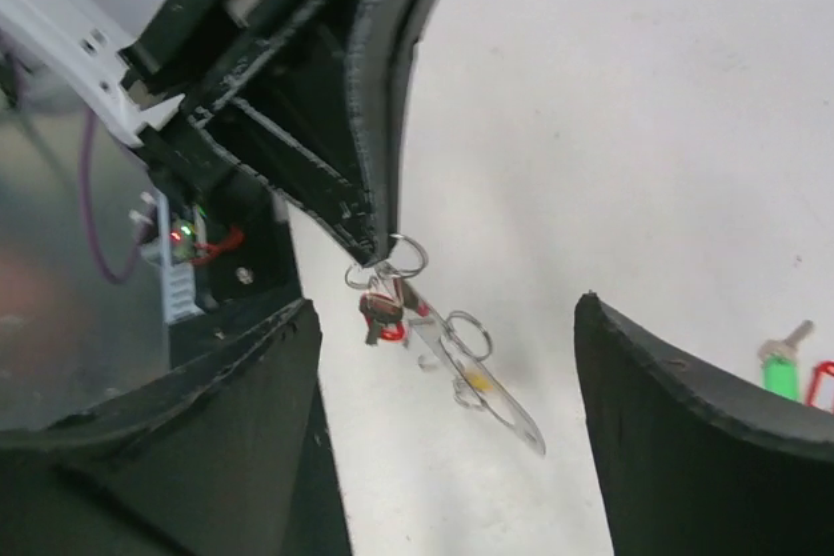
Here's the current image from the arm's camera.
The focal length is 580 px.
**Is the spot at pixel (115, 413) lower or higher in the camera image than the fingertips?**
lower

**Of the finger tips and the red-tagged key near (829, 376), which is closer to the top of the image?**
the finger tips

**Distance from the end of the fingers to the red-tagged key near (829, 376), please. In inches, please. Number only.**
16.1

